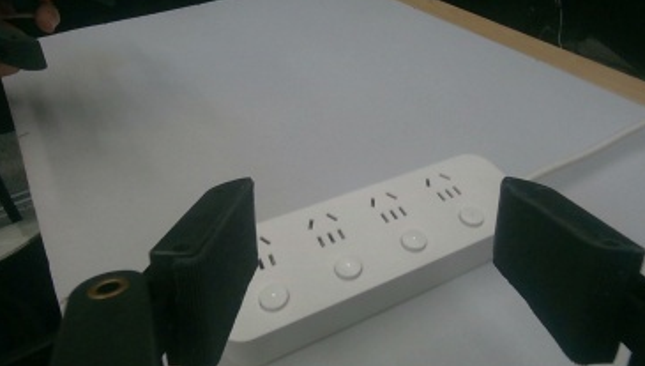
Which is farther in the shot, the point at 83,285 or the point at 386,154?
the point at 386,154

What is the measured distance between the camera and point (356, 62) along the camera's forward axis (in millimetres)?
431

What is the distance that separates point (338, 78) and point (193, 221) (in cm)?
35.1

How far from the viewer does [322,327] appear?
0.203m

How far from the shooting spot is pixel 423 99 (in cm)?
37.7

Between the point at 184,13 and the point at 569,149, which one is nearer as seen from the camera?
the point at 569,149

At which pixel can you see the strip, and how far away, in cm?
(377,232), 22.4 cm

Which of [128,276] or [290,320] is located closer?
[128,276]

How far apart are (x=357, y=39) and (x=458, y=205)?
31.0cm

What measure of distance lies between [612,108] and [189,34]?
0.481 meters

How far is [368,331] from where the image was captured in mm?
215

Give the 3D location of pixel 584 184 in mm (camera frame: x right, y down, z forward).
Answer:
(205, 1, 291)

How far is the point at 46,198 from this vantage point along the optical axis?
289 millimetres

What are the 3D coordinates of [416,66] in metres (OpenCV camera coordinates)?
(0.105, -0.131, 0.425)

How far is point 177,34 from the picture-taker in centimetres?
48.8

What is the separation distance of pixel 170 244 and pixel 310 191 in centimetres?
22.0

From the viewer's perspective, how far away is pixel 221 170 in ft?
1.013

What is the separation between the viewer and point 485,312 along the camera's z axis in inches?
8.71
